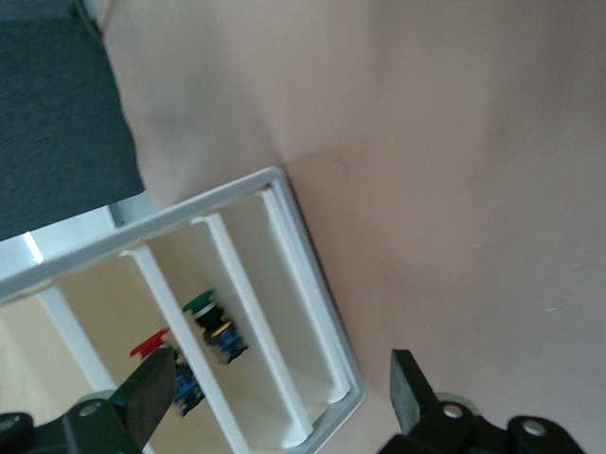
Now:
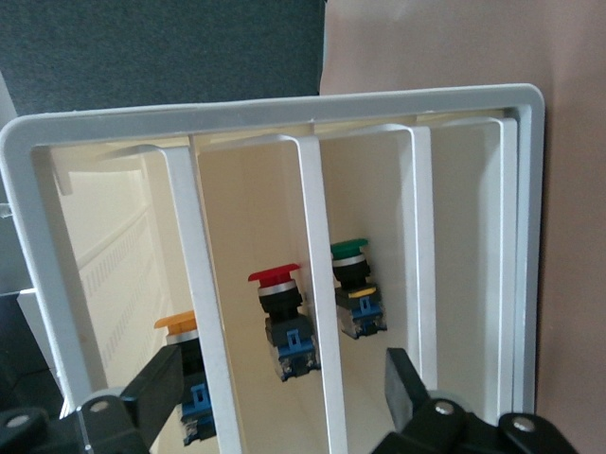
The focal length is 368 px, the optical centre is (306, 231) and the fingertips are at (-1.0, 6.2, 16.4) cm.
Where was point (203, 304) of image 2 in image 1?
[102, 385]
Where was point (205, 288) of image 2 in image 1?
[100, 373]
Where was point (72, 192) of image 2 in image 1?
out of view
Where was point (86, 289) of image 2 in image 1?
out of view
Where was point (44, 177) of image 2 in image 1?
out of view
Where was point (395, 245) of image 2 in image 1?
[230, 287]
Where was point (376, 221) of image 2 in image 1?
[213, 275]
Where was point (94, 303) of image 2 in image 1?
out of view
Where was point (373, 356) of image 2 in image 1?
[247, 369]
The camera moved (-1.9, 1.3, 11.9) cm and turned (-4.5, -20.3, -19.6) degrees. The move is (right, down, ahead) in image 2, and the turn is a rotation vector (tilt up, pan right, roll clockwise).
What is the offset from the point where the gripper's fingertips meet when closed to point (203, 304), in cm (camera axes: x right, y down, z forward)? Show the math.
Same point in image 1: (102, 385)
Lens distortion: small, but there's too little parallax to triangulate reliably
Estimated depth ≈ 19.1 cm
Right of the camera = (x − centre x) × depth ÷ focal length = (203 − 306) × 19.1 ÷ 368 = -5.3 cm
Down from the camera = (y − centre y) × depth ÷ focal length = (304 − 231) × 19.1 ÷ 368 = 3.8 cm
From the fingertips = (right, down, depth) − fingertips = (-5.3, 3.8, 19.1) − (-1.0, 6.2, 16.4) = (-4.3, -2.4, 2.7) cm
Is that point where the fingertips would close? no
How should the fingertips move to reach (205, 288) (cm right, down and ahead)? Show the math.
Same point in image 1: (100, 373)
Lens distortion: small, but there's too little parallax to triangulate reliably
Estimated depth ≈ 19.1 cm
Right of the camera = (x − centre x) × depth ÷ focal length = (205 − 306) × 19.1 ÷ 368 = -5.2 cm
Down from the camera = (y − centre y) × depth ÷ focal length = (288 − 231) × 19.1 ÷ 368 = 3.0 cm
From the fingertips = (right, down, depth) − fingertips = (-5.2, 3.0, 19.1) − (-1.0, 6.2, 16.4) = (-4.2, -3.2, 2.7) cm
Is that point where the fingertips would close? no
